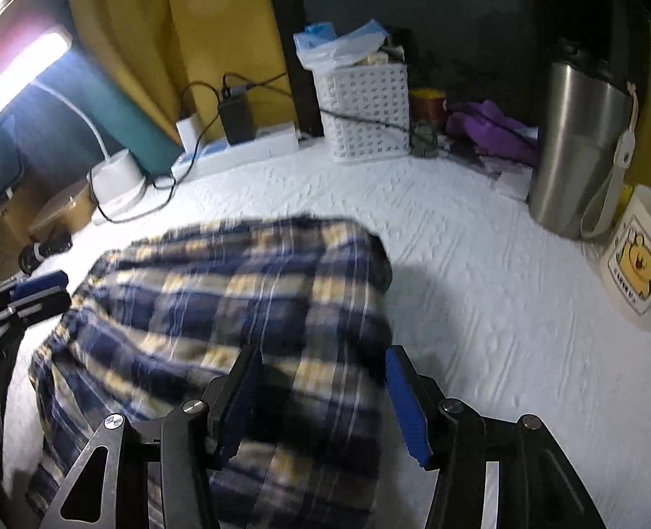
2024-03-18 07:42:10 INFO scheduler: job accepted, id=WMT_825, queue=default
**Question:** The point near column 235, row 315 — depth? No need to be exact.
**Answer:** 124 mm

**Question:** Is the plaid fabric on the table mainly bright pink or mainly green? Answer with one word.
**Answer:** Blue

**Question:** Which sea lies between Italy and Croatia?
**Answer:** The Adriatic Sea

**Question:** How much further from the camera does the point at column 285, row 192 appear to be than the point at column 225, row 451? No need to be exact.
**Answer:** 220 mm

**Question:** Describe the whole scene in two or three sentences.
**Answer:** A folded piece of dark plaid fabric lies on a table with a white textured covering, with black gripper jaws in front of it. Behind it are a lit lamp, a power strip with cables and a white perforated basket. A metal tumbler and a mug with a yellow cartoon character stand on the right.

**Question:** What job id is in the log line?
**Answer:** WMT_825

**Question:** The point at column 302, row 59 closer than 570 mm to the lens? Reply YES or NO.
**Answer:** YES

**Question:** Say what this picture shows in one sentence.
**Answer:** A robot gripper faces a folded plaid cloth on a white-covered table, with a lamp, a basket, a tumbler and a mug around it.

